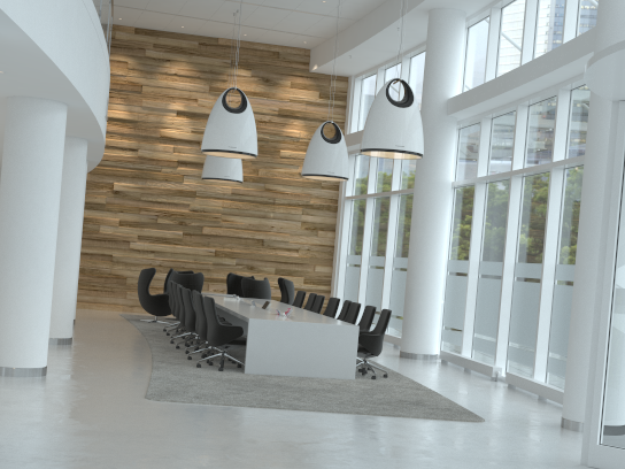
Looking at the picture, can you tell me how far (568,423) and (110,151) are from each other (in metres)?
15.9

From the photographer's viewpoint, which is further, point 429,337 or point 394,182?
point 394,182

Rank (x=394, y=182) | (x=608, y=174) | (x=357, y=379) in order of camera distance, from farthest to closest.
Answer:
(x=394, y=182) → (x=357, y=379) → (x=608, y=174)

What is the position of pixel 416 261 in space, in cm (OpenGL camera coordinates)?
(182, -48, -1784)

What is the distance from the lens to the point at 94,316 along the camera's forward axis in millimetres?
21739

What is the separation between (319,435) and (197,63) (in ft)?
55.0

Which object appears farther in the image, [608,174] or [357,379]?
[357,379]

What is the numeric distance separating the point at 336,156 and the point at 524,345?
5.33 meters

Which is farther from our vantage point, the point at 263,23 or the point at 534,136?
the point at 263,23

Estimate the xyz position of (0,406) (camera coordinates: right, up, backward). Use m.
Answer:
(-2.84, -1.56, -9.26)

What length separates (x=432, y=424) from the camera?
10.3 metres

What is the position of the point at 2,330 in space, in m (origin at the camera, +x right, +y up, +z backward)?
(-3.43, -1.07, -11.32)

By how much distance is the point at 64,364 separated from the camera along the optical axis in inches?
503

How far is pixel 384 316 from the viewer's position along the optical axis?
14.3 meters

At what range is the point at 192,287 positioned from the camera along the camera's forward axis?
2016 cm

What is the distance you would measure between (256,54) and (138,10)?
3.36 m

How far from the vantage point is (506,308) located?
51.2 ft

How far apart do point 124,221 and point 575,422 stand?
15.5 metres

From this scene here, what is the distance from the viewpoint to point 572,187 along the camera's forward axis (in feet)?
45.0

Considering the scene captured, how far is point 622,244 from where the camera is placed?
8.55m

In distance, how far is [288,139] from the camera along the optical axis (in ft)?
81.7

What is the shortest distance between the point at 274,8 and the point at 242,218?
553cm

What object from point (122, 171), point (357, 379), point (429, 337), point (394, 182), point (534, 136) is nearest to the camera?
point (357, 379)
